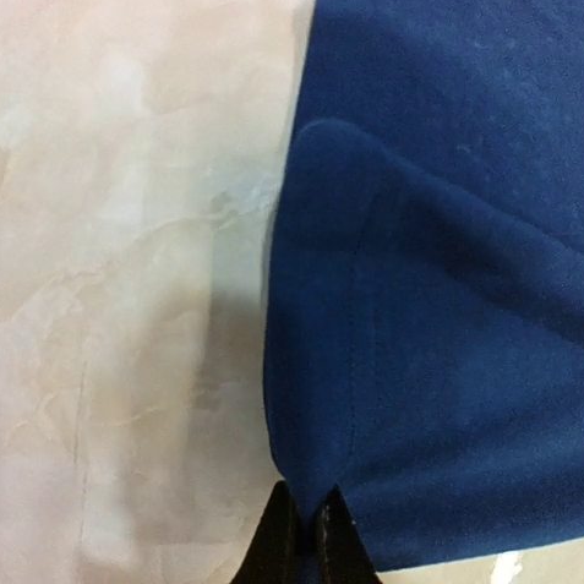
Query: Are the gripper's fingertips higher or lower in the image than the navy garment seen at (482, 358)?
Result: Lower
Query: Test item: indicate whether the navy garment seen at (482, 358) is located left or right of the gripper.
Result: Right
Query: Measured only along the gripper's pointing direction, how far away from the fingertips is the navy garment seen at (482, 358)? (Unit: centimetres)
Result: Around 3 centimetres
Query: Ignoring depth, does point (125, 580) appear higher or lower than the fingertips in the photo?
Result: Lower
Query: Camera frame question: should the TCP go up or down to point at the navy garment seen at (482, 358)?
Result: Up
